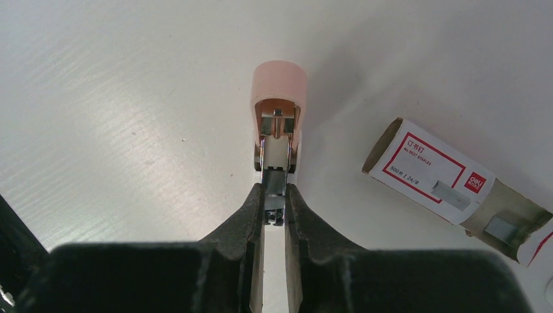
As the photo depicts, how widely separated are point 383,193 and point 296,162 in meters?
0.063

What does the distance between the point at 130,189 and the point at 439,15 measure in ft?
0.715

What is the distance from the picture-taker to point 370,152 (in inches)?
6.90

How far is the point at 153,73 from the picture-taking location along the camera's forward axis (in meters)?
0.169

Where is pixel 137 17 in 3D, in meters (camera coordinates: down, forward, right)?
(-0.082, 0.165, -0.084)

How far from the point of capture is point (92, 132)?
0.175 meters

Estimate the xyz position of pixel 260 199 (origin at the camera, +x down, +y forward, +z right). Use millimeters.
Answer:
(18, 116, -8)

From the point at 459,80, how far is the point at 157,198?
7.99 inches

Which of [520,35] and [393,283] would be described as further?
[520,35]

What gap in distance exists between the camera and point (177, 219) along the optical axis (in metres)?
0.183

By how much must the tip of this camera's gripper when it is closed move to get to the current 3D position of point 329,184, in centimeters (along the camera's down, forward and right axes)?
(0.1, 3.0, 3.4)

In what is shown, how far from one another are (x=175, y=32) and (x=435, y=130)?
0.556 ft

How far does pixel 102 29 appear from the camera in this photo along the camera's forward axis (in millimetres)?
166

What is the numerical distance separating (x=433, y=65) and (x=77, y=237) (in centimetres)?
25.3

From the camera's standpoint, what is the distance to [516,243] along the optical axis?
0.583 feet

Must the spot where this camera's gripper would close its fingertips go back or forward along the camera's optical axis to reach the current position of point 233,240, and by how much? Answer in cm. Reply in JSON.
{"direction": "back", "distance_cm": 7.2}

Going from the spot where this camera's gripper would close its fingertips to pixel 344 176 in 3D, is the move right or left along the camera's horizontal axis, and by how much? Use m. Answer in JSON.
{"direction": "right", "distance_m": 0.044}

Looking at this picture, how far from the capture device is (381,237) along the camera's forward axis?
0.184 meters

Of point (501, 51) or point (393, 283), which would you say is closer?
point (393, 283)

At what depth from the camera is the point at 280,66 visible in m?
0.106

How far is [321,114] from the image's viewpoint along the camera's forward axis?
0.566ft

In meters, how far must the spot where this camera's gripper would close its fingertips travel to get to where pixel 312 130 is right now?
0.047

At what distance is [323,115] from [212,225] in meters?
0.101

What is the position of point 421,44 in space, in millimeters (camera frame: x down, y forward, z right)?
(-67, 166, 85)
